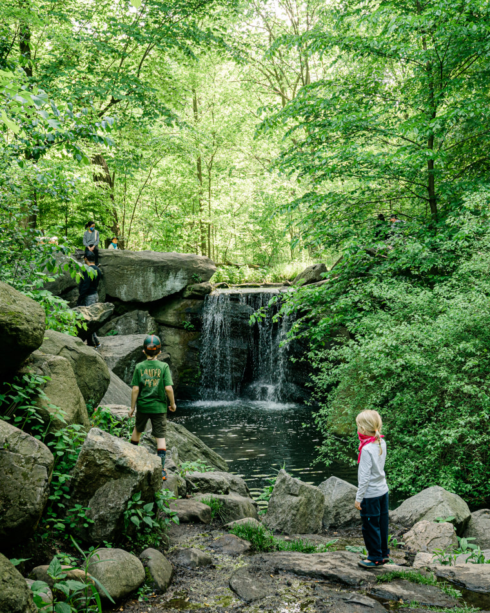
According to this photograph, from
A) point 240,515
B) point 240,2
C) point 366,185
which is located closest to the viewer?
point 240,515

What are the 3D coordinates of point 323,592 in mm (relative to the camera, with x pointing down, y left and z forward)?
(2126, -582, 3369)

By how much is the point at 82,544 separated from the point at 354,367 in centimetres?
597

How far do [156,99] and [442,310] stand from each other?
29.5 feet

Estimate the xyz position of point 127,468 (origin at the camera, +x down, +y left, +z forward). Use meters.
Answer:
(1.36, 0.99, 3.82)

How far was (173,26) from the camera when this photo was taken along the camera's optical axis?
12109mm

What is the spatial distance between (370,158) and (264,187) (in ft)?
45.6

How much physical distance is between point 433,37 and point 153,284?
1135cm

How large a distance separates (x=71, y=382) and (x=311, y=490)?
10.3 feet

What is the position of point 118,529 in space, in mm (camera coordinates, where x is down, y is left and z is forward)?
(1817, 1034, 3697)

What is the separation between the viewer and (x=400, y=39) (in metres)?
9.81

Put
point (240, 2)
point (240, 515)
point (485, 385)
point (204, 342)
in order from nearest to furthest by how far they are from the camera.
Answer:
point (240, 515), point (485, 385), point (240, 2), point (204, 342)

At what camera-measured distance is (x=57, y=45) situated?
468 inches

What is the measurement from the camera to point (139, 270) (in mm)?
16438

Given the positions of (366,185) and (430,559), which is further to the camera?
(366,185)

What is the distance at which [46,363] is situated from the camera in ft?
14.7

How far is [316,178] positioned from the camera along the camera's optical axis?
35.2 ft

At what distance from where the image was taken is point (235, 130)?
23.1 m

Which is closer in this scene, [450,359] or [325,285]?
[450,359]

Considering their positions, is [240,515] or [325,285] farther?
[325,285]

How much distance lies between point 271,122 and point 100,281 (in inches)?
351

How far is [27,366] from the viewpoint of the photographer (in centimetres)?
430

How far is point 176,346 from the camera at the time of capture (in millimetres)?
16734
